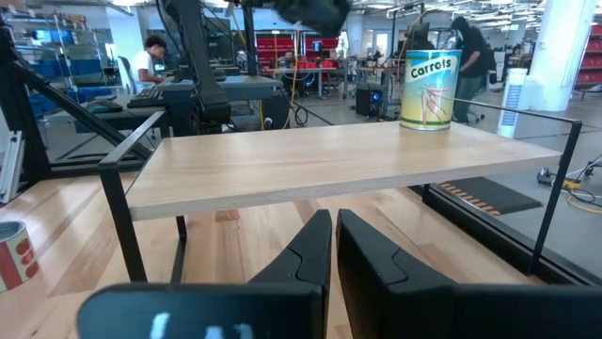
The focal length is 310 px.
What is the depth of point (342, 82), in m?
3.956
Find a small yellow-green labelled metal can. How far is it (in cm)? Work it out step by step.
Location: (431, 65)
Edge pixels: (425, 129), (434, 50)
Span in pixels = √((434 − 425)² + (129 − 50)²) = 80 px
Actual span ≈ 10.0 cm
Depth = focal length × actual span / span in pixels = 310 × 10.0 / 80 = 38.8 cm
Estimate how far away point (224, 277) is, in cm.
36.3
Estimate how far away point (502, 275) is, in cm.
35.9
